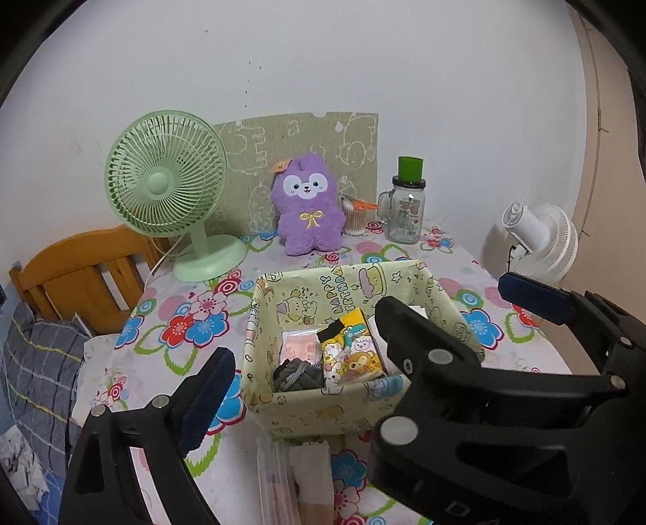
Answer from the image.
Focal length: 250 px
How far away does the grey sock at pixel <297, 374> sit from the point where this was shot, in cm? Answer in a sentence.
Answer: The camera sees the grey sock at pixel <297, 374> at a depth of 21.9 centimeters.
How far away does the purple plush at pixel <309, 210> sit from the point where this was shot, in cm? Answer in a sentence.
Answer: The camera sees the purple plush at pixel <309, 210> at a depth of 46.9 centimeters.
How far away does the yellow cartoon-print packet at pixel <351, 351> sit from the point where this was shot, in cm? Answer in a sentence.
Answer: The camera sees the yellow cartoon-print packet at pixel <351, 351> at a depth of 20.7 centimeters.
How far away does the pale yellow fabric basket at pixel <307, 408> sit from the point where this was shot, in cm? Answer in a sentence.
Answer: The camera sees the pale yellow fabric basket at pixel <307, 408> at a depth of 15.3 centimeters.
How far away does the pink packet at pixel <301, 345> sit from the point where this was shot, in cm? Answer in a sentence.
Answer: The camera sees the pink packet at pixel <301, 345> at a depth of 29.5 centimeters.
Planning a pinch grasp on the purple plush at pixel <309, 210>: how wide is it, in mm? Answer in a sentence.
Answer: For the purple plush at pixel <309, 210>, the width is 134 millimeters.
